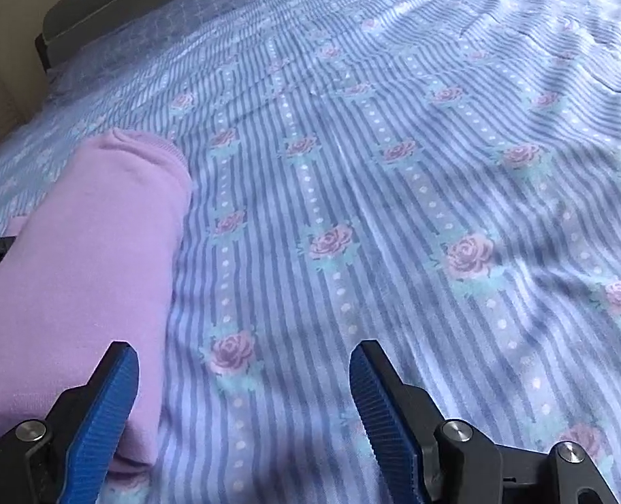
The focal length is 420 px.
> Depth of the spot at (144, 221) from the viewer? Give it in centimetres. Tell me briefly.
Roughly 20.1 cm.
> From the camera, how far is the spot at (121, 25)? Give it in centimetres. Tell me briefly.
141.3 cm, roughly.
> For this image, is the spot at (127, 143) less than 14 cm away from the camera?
no
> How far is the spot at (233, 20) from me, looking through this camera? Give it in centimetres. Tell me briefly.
Approximately 68.7 cm.
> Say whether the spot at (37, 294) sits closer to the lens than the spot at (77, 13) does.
yes
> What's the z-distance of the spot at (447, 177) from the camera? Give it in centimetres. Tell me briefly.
It's 19.5 cm away.
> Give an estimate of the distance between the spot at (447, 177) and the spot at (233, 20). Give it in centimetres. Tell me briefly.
About 66.3 cm apart.
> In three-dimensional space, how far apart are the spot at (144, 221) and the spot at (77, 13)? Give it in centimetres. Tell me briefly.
Approximately 189.6 cm.
